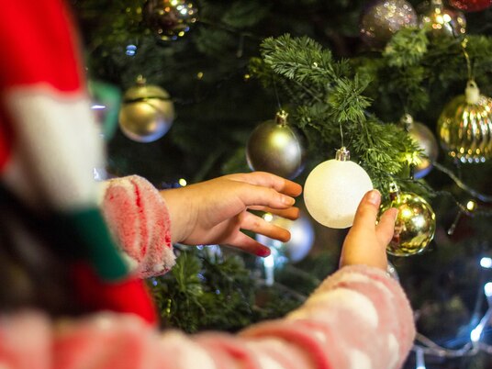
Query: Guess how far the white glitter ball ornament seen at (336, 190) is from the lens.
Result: Around 869 millimeters
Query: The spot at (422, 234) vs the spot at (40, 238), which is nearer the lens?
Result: The spot at (40, 238)
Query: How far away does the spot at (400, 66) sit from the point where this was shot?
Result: Around 1037 millimeters
